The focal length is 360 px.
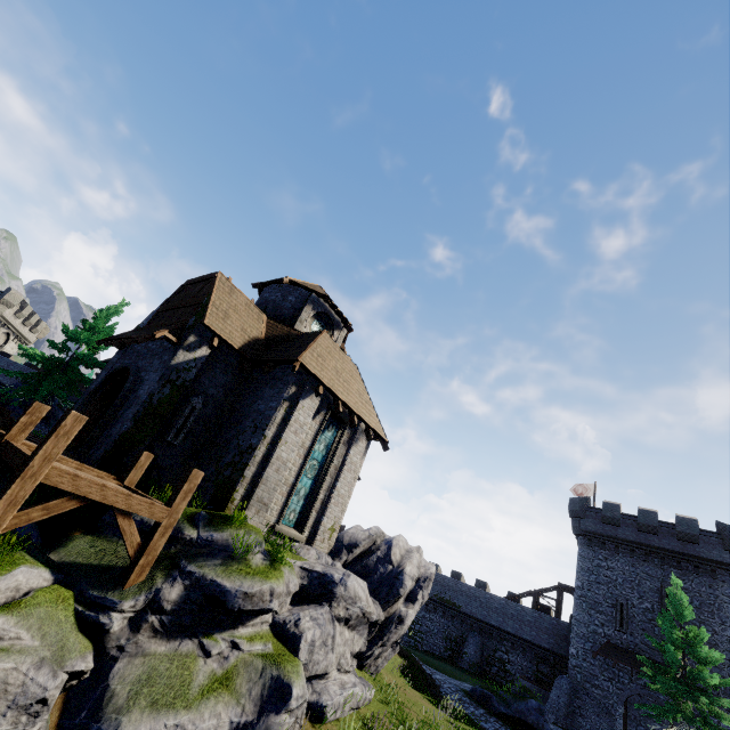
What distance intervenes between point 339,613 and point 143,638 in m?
5.99

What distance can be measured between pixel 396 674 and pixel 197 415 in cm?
1679

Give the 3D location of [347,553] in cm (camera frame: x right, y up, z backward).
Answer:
(-76, -807, -1560)

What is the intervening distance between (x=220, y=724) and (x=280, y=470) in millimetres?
6702

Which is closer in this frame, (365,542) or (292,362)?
(292,362)

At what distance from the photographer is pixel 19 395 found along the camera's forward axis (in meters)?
20.4

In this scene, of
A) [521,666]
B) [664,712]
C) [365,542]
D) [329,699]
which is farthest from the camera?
[521,666]

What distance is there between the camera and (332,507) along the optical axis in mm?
15383

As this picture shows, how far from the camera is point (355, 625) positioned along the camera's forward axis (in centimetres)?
1293

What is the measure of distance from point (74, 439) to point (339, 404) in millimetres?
10640

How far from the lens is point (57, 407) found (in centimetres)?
2270

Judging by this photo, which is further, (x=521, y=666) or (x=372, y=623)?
(x=521, y=666)

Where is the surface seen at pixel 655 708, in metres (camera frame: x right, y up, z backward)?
(16.24, -19.24, -20.42)

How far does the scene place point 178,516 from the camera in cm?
894

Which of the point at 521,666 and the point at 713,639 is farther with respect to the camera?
the point at 521,666

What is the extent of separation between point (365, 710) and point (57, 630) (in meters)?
10.1

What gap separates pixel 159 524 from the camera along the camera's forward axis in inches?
341

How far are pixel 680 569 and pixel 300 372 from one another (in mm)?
34504

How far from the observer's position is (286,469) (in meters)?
13.5

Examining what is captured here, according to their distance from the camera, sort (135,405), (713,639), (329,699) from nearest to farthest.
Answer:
(329,699)
(135,405)
(713,639)

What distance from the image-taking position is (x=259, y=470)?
12.8 meters

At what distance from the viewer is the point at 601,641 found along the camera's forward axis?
28.6m

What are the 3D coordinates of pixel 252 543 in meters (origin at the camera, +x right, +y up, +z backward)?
(-3.09, -4.91, -10.03)
